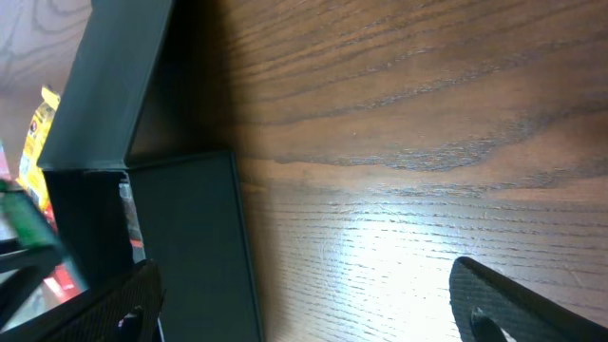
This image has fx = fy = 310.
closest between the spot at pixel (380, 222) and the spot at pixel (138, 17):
spot at pixel (380, 222)
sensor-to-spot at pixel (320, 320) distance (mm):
218
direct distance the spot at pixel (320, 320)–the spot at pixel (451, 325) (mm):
91
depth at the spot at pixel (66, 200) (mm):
302
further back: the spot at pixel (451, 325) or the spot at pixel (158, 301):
spot at pixel (451, 325)
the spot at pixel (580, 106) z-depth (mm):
114
